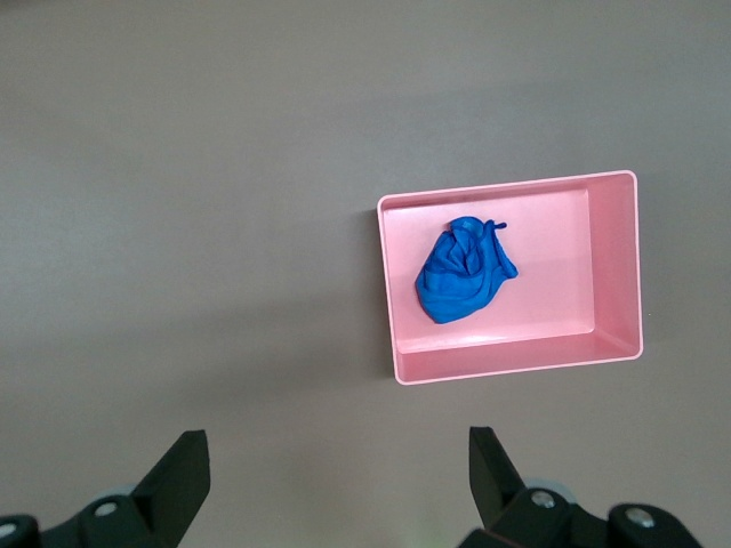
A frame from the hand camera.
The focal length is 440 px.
**Question:** If the camera's axes are x forward, y right, z down, what are the coordinates of the bright blue cloth wad relative to the camera, in centimeters?
**Answer:** (60.8, 13.8, -1.4)

